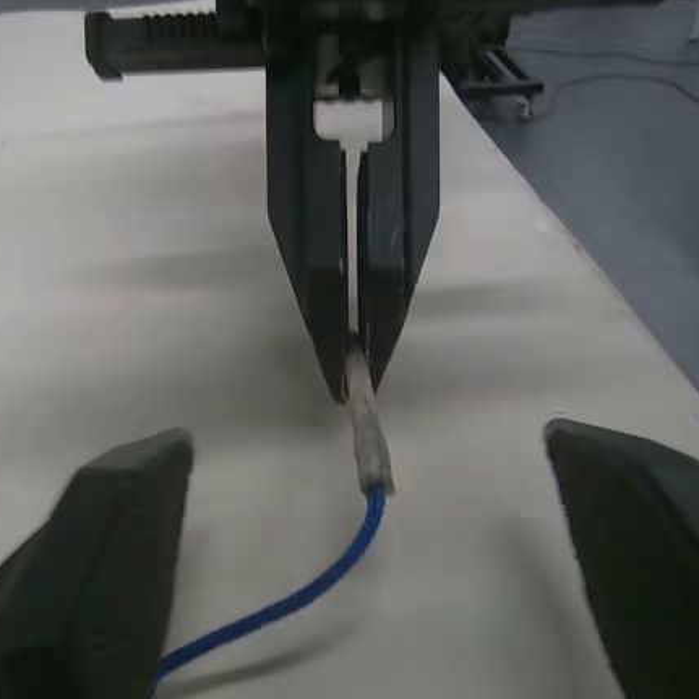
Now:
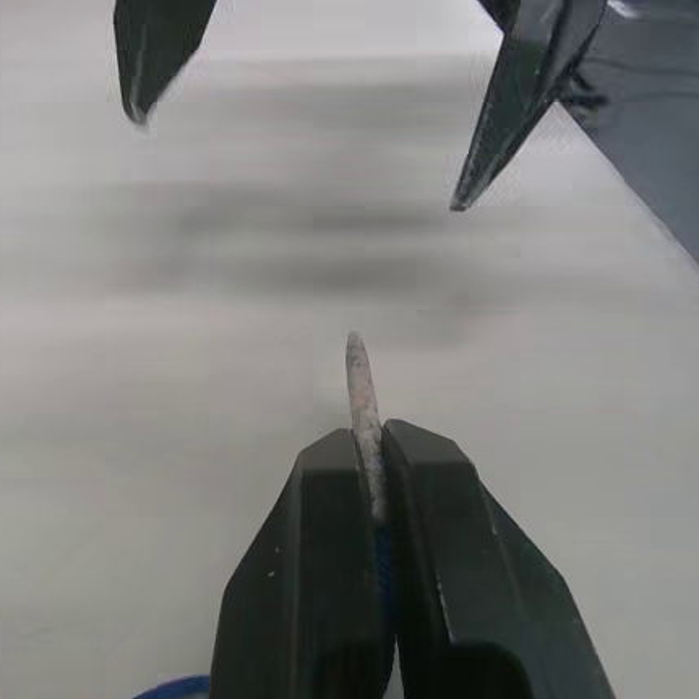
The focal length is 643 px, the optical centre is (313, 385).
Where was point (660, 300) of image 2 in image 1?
[568, 321]
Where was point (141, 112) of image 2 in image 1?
moved
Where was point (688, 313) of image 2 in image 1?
[596, 333]
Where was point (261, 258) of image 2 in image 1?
[158, 312]
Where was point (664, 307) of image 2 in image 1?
[571, 328]
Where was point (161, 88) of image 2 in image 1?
moved
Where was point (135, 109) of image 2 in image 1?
moved
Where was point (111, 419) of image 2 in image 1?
out of view
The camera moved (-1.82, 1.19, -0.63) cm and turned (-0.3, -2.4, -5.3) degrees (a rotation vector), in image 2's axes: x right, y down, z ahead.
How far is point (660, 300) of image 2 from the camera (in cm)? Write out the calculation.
Match in image 1: (568, 321)
Lens distortion: small
With the camera's turn undone = (568, 321) rotated by (0.3, 2.4, 5.3) degrees = (605, 342)
Shift in x = 605 - 660 = -55 px
Pixels from centre = 605 - 313 = 292 px
Depth = (focal length · move right - pixels from centre · move ahead) / shift = (643 · (-1.82) - 292 · (-0.63)) / (-55) = (-1170.26 - (-183.96)) / (-55) = -986.3 / (-55) = 17.9 cm
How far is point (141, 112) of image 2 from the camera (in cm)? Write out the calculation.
Match in image 1: it moved, so can't triangulate
Depth by eye ≈ 15.1 cm
